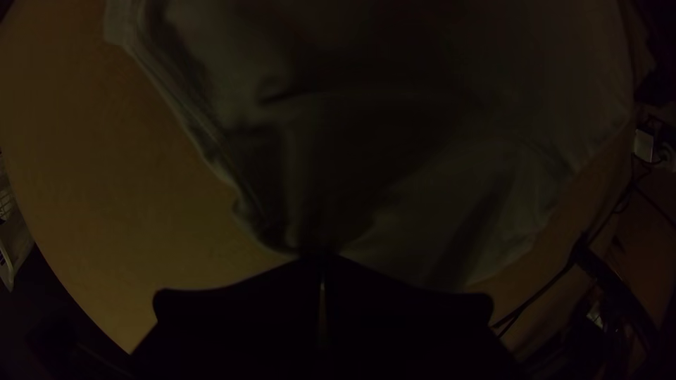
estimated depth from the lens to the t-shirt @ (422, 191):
10.7 centimeters
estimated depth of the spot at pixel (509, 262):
14.8 centimeters
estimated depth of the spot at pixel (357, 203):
10.6 centimeters
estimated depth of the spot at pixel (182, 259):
12.9 centimeters
